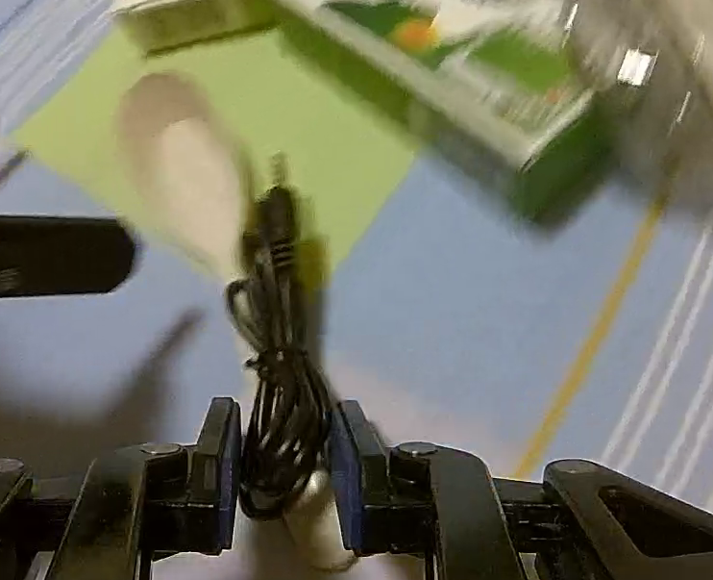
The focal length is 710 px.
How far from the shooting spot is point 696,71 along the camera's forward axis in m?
0.16

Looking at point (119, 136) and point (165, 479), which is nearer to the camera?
point (165, 479)

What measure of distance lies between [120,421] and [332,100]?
119mm

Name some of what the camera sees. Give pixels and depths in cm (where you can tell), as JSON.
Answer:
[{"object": "white spoon", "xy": [188, 173], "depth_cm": 21.8}, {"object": "coiled black cable", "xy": [280, 379]}]

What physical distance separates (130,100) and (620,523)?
0.728ft

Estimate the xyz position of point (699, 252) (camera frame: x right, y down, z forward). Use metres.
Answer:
(0.092, -0.009, 0.178)

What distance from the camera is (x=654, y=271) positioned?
0.18 meters

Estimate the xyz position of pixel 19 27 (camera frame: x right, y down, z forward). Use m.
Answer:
(-0.152, -0.120, 0.288)

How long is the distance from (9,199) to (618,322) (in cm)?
20.3

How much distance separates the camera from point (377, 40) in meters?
0.20

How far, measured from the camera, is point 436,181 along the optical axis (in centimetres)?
20.4

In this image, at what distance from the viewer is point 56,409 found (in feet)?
0.63

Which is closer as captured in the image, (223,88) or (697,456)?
(697,456)

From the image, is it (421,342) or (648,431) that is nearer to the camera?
(648,431)

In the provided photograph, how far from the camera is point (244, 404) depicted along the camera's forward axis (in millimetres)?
181

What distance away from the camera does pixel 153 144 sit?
229mm

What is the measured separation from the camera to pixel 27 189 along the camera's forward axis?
0.23 metres

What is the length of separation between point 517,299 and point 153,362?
0.10 metres
